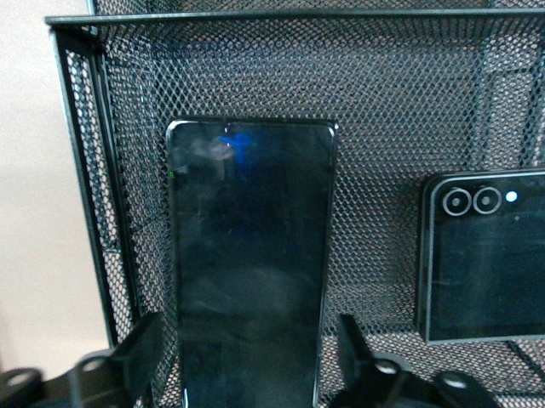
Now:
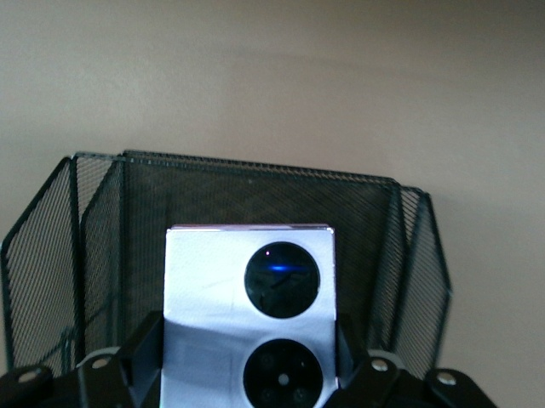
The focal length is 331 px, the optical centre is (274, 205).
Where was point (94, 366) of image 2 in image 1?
on the gripper
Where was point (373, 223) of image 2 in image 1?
out of view
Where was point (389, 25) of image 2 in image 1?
out of view
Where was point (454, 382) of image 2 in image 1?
on the gripper
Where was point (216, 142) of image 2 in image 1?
out of view
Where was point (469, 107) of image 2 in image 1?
out of view
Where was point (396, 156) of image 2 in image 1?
out of view
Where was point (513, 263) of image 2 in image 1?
out of view
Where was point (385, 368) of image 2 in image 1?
on the gripper
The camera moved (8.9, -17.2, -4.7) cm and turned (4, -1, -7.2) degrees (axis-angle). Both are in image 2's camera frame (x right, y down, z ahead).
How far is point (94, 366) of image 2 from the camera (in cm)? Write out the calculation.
Match in image 1: it moves with the camera, so can't triangulate
Depth by eye ≈ 10.7 cm
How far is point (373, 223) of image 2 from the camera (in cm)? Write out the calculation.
Match in image 1: out of view, so can't triangulate
Depth by eye ≈ 29.6 cm
